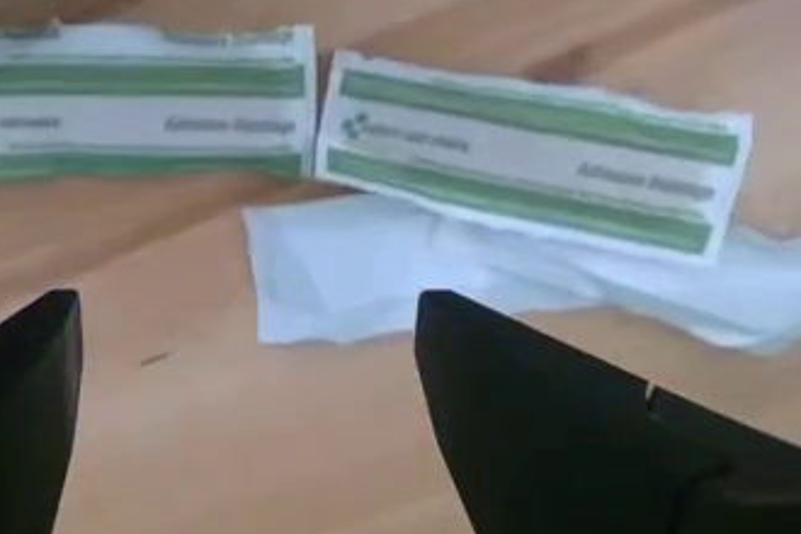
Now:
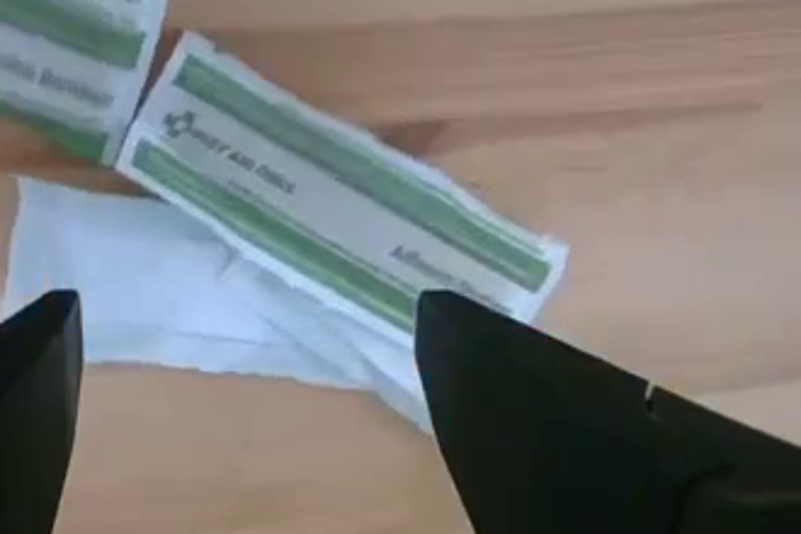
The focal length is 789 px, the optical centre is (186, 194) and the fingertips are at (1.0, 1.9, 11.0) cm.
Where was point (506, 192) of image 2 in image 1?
[671, 85]
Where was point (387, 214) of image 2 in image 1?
[561, 141]
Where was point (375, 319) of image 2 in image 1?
[584, 235]
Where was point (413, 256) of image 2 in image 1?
[599, 168]
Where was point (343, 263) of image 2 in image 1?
[536, 195]
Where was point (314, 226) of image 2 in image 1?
[498, 172]
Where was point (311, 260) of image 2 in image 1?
[506, 201]
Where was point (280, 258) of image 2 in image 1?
[478, 208]
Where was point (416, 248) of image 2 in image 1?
[599, 161]
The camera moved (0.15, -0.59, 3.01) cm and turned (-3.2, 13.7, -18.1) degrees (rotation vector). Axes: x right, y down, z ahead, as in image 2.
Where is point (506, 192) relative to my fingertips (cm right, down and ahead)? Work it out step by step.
Match in image 1: (671, 85)
Lens distortion: too large to triangulate
Estimated depth: about 15.7 cm
Right of the camera = (x - centre x) * depth / focal length = (506 - 186) * 15.7 / 789 = 6.4 cm
Down from the camera = (y - centre y) * depth / focal length = (192 - 194) * 15.7 / 789 = 0.0 cm
From the fingertips = (right, down, depth) - fingertips = (6.4, 0.0, 15.7) - (1.0, 1.9, 11.0) = (5.4, -1.9, 4.7) cm
Would the fingertips close on that exact spot? no
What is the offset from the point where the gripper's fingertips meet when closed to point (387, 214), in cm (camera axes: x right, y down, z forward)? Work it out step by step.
Match in image 1: (561, 141)
Lens distortion: small, but the shift is too small to rely on once the turn is undone
Estimated depth: about 14.7 cm
Right of the camera = (x - centre x) * depth / focal length = (387 - 186) * 14.7 / 789 = 3.7 cm
Down from the camera = (y - centre y) * depth / focal length = (214 - 194) * 14.7 / 789 = 0.4 cm
From the fingertips = (right, down, depth) - fingertips = (3.7, 0.4, 14.7) - (1.0, 1.9, 11.0) = (2.7, -1.5, 3.7) cm
Would the fingertips close on that exact spot? no
